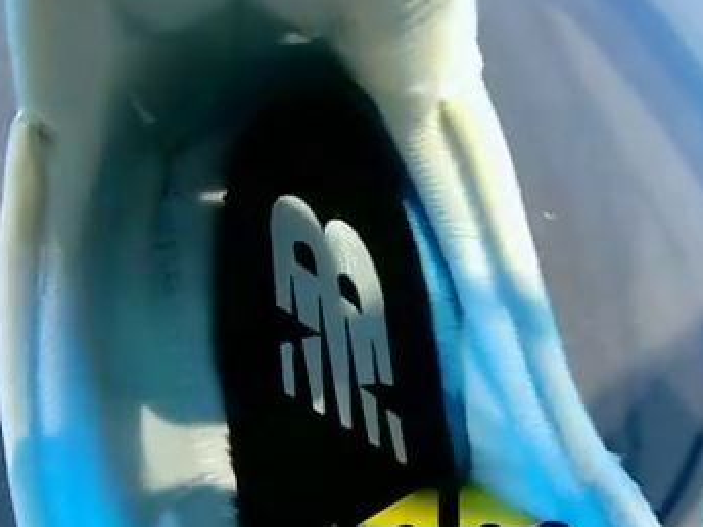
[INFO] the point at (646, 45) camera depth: 20 cm
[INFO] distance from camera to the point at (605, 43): 19 cm
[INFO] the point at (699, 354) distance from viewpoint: 16 cm
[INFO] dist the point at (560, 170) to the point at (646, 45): 14 cm
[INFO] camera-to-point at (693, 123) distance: 19 cm
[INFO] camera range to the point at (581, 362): 15 cm
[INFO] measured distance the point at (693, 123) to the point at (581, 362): 18 cm
